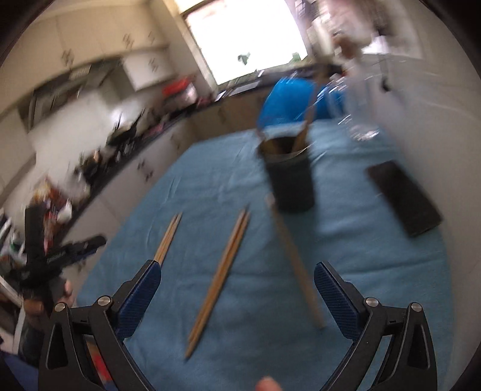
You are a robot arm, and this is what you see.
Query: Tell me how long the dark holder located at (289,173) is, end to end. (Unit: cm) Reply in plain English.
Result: 11.7 cm, roughly.
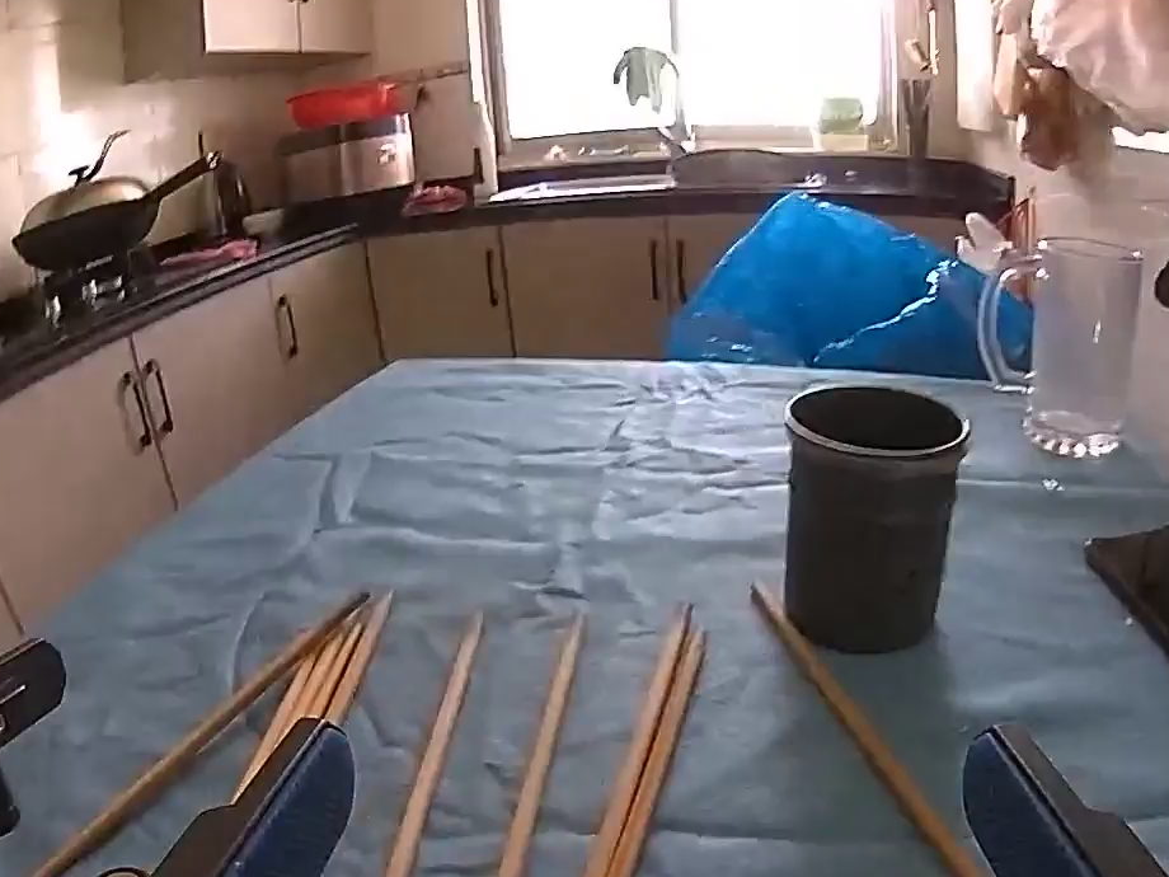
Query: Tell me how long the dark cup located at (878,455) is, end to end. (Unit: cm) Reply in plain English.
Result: 12.3 cm, roughly.
